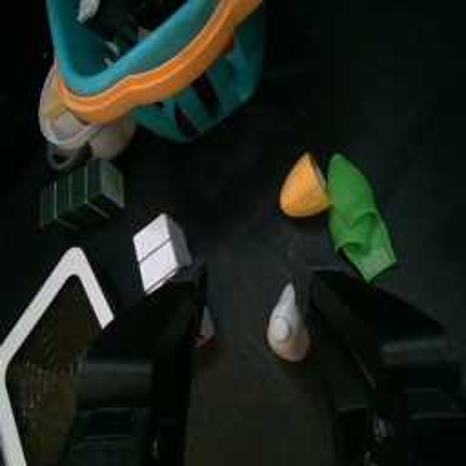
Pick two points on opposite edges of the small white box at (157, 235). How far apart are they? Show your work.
Physical size ≈ 4.4 cm
Endpoints: (136, 241), (181, 229)
Apparent size = √((181 - 136)² + (241 - 229)²) = 47 px
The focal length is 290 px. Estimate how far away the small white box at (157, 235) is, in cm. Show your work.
Distance from the camera = focal length × physical size / apparent size = 290 × 4.4 / 47 = 27.1 cm
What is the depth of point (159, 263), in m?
0.253
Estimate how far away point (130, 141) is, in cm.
34.4
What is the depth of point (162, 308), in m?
0.094
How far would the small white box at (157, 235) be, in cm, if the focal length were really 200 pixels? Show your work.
Distance from the camera = focal length × physical size / apparent size = 200 × 4.4 / 47 = 18.7 cm
